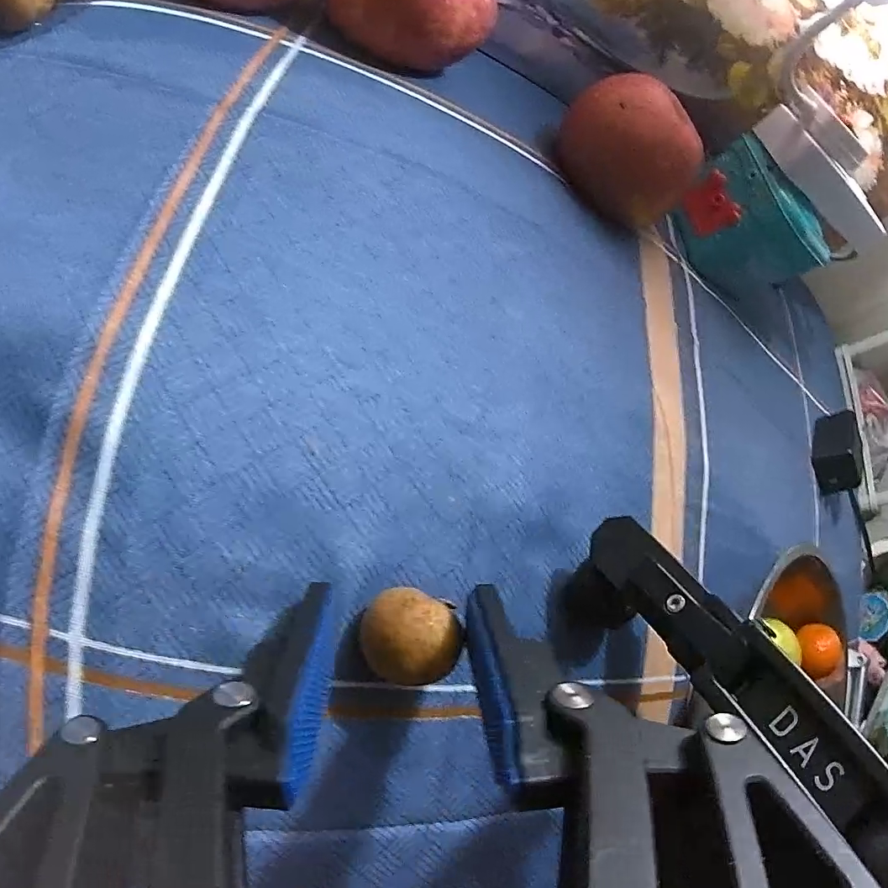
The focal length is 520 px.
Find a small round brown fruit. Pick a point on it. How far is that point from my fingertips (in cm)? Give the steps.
Where the fingertips would meet: at (395, 595), depth ≈ 13.1 cm
Small round brown fruit: at (409, 630), depth ≈ 11.5 cm
Ahead = object depth - fingertip depth = 11.5 - 13.1 = -1.6 cm
Right of the fingertips ≈ 0.3 cm
Down from the fingertips ≈ 0.5 cm
Straight-line distance = √(ahead² + right² + down²) = √((-1.6)² + 0.3² + 0.5²) = 1.7 cm
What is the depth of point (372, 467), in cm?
14.3
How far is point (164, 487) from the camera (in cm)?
11.6
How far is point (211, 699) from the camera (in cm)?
7.6
